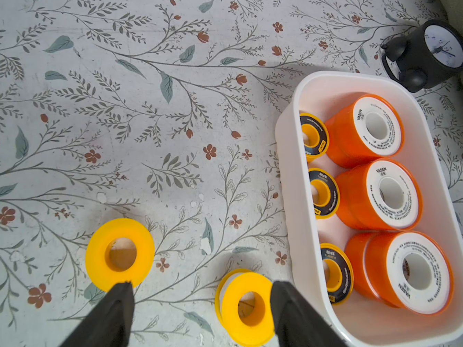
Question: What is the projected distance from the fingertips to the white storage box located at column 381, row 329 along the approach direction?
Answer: approx. 2.4 inches

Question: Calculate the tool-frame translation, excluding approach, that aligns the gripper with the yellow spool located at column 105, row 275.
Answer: left: 3.4 inches and down: 3.2 inches

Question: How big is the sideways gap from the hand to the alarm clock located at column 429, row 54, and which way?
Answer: right: 12.4 inches

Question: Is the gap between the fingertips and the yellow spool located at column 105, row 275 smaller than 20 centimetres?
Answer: yes

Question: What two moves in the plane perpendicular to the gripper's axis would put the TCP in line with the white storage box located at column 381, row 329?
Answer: right: 6.2 inches and down: 5.3 inches

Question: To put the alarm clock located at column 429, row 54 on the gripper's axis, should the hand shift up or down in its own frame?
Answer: up

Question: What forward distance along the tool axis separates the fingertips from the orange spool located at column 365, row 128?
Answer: approx. 7.2 inches

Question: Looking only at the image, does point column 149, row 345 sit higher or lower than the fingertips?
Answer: lower

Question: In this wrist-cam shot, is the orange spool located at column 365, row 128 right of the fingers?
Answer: yes

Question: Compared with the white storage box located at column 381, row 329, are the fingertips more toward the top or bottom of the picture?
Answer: top

